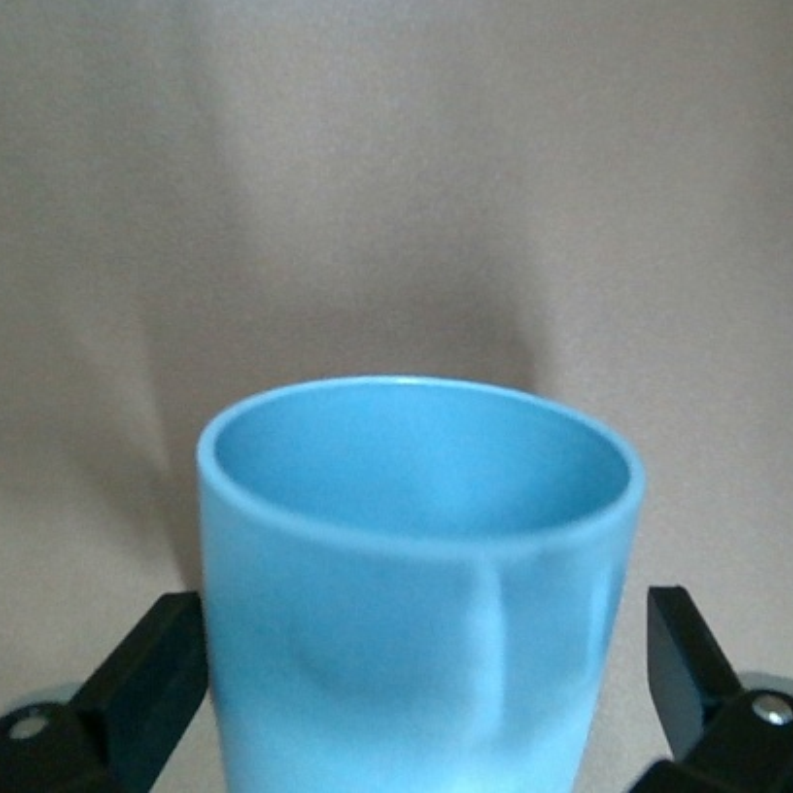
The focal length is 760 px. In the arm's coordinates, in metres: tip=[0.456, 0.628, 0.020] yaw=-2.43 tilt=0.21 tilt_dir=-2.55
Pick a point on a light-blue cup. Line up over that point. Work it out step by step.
Light-blue cup: pixel (414, 613)
Where the gripper would land: (427, 603)
Error right in the image ≈ -0.010 m
Error up in the image ≈ 0.026 m
Image right, in the arm's axes = (cos(yaw), sin(yaw)) = (cos(-2.43), sin(-2.43)) = (-0.757, -0.653)
Image up, in the arm's axes = (-sin(yaw), cos(yaw)) = (0.653, -0.757)
Move = error right × image right + error up × image up = -0.010 × (-0.757, -0.653) + 0.026 × (0.653, -0.757) = (0.025, -0.013) m
Goal = tip + move = (0.456, 0.628) + (0.025, -0.013) = (0.481, 0.615) m
Length of the move = √(0.025² + (-0.013)²) = 0.028 m
Lined up before the move (within 0.02 m)? 0.028 ≥ 0.02, so no
